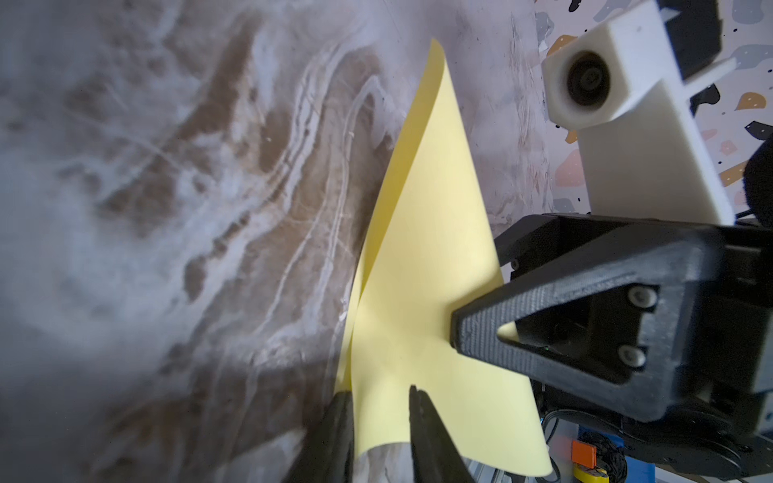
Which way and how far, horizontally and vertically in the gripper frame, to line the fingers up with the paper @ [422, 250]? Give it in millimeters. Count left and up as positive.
[-15, 43]
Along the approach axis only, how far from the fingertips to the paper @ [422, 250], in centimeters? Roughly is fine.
3
